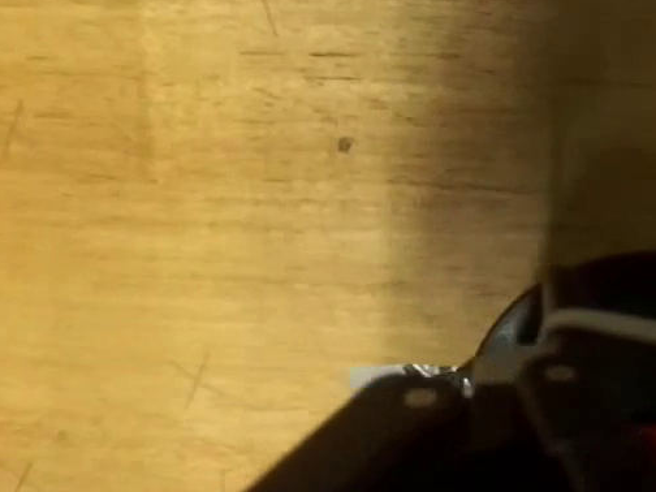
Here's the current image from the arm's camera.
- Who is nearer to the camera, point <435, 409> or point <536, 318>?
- Point <435, 409>, it seems.
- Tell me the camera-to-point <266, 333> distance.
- That's 29 cm.
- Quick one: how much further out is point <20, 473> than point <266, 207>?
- Point <20, 473> sits 5 cm further back.
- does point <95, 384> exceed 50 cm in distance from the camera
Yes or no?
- no
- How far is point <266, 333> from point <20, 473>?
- About 9 cm.
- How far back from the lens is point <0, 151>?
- I'd estimate 29 cm.
